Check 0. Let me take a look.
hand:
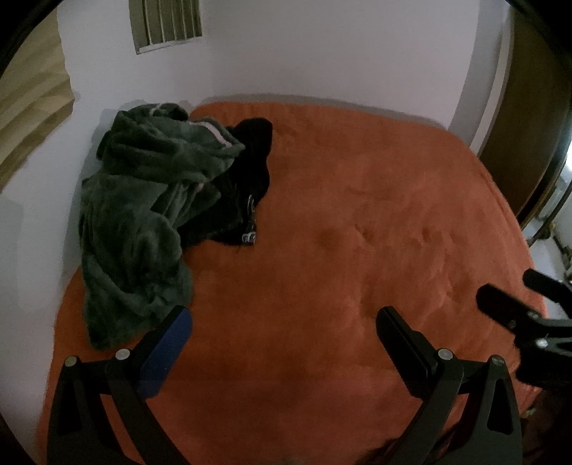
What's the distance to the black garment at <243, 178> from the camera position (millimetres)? ~541 millimetres
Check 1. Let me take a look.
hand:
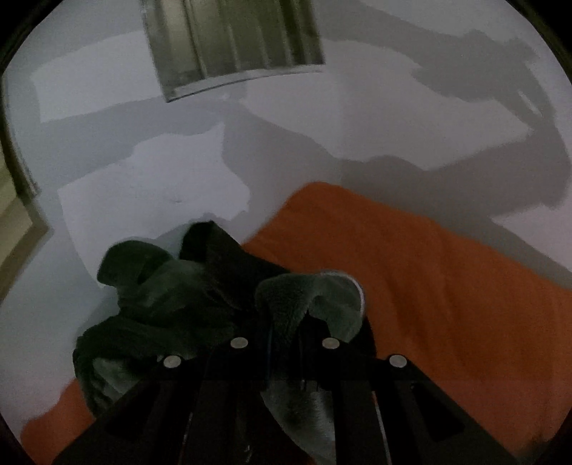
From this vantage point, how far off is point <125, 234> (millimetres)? ~411 millimetres
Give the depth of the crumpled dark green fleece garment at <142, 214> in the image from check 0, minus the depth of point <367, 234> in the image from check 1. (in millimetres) -201 millimetres
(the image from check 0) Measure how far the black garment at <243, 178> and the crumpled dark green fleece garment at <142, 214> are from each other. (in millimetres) ~276 millimetres
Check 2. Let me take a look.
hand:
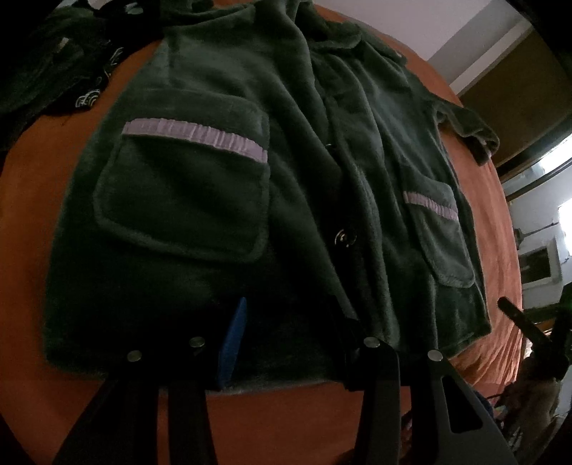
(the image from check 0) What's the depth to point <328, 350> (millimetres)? ~338 millimetres
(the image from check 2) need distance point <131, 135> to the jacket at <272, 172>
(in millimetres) ~114 millimetres
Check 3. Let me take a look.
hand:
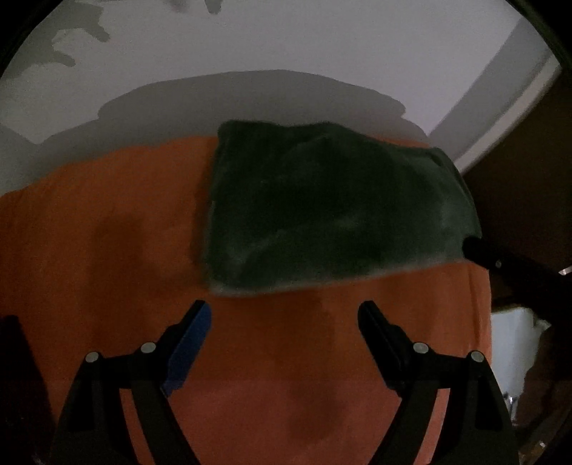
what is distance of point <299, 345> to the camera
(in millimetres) ~281 millimetres
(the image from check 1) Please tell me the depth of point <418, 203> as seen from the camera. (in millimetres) ~744 millimetres
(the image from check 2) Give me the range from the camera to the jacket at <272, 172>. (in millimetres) ~157 millimetres
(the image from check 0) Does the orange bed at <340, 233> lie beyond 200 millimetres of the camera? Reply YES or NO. YES
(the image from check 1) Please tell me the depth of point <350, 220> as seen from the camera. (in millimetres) ~587 millimetres
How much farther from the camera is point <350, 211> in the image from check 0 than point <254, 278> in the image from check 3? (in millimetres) 248 millimetres
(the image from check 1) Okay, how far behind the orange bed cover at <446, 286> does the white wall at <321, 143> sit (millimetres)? ~333 millimetres
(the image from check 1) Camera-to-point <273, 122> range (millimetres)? ~564 millimetres
